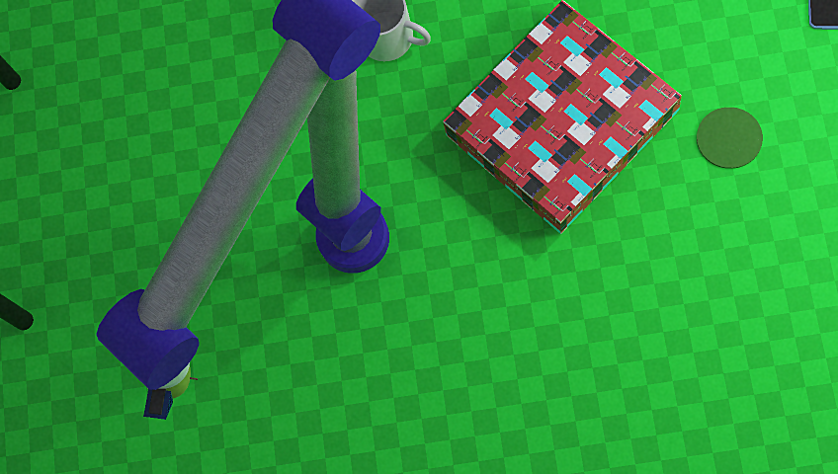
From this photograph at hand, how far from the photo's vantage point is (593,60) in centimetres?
203.0

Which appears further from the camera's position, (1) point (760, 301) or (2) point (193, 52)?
(2) point (193, 52)

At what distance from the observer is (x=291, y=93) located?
1.504 m

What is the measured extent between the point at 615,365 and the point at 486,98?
0.418 meters

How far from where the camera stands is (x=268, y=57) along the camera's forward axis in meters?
2.150

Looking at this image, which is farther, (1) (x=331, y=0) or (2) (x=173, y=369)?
(2) (x=173, y=369)

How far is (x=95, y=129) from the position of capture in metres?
2.146

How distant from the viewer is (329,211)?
1859mm

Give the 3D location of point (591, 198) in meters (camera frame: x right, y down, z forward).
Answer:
(0.243, -0.054, 2.016)

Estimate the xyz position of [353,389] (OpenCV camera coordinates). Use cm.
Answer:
(-9.1, 21.2, 199.0)

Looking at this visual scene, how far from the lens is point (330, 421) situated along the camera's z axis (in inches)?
77.95

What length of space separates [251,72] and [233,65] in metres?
0.030

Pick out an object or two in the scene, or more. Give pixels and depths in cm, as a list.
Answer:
- coaster (729, 137): 203.3 cm

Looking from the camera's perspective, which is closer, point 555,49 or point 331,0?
point 331,0

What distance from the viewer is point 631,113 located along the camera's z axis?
2.002 m

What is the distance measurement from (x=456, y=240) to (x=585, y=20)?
366mm

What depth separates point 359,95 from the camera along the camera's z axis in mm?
2117

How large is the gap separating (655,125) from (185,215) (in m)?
0.690
